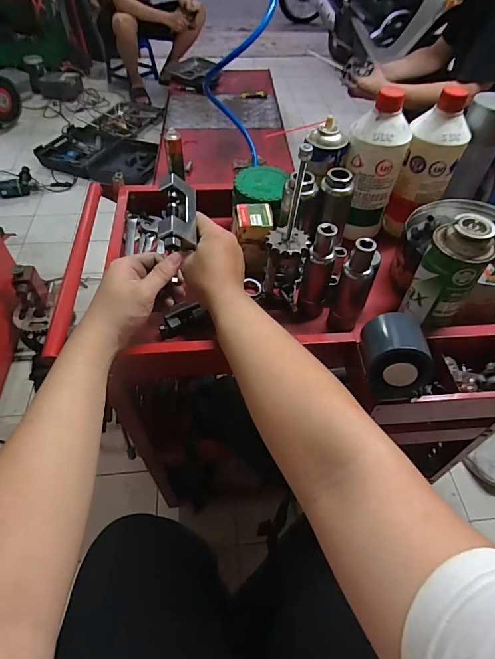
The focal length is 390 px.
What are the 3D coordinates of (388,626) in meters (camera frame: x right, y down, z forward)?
(0.079, 0.167, 0.221)

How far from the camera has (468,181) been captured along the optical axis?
63.8cm

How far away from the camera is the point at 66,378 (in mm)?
373

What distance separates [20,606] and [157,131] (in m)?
2.608

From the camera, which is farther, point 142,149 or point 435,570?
point 142,149

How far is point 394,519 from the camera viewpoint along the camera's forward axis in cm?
24.9

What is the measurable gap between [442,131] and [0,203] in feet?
7.069

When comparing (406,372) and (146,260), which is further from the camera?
(146,260)

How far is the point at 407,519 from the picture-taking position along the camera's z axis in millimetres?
246

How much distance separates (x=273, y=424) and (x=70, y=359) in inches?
8.19

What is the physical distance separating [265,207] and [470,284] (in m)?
0.296

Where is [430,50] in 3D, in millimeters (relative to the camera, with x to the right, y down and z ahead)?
(710, -1080, 1518)

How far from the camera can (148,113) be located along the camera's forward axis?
255.9 centimetres

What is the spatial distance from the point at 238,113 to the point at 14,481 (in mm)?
2385

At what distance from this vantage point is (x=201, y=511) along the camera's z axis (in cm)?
92.4

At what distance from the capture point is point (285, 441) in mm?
342

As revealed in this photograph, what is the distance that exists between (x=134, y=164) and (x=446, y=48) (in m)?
1.516

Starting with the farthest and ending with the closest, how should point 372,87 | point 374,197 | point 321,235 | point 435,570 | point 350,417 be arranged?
point 372,87 > point 374,197 > point 321,235 > point 350,417 > point 435,570

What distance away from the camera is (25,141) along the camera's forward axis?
7.730 feet

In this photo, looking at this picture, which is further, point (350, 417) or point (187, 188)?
point (187, 188)

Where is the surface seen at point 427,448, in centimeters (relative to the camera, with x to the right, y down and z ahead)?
(46.3, 30.7, 100.9)

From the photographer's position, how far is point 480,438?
795mm

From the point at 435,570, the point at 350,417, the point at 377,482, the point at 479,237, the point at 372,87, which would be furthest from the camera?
the point at 372,87
